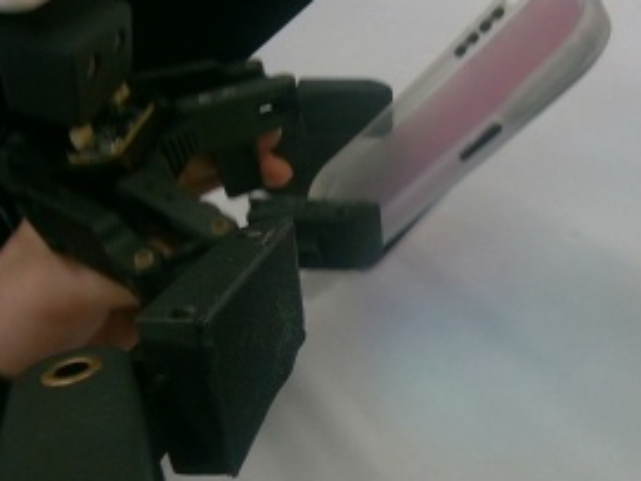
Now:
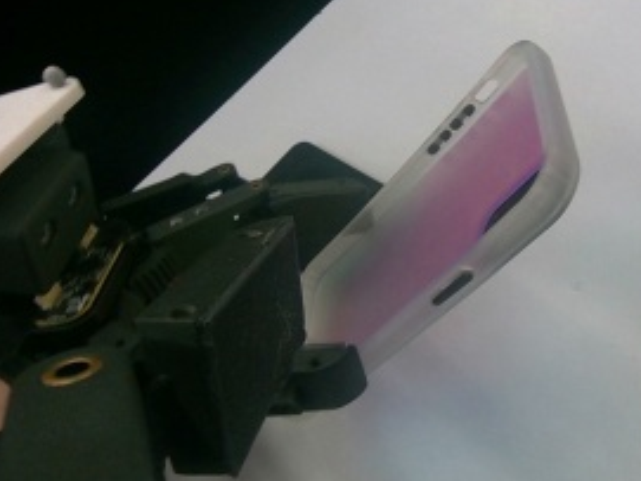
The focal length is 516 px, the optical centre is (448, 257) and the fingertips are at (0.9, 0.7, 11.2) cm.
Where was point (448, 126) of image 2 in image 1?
[476, 28]
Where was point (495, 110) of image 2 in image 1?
[524, 13]
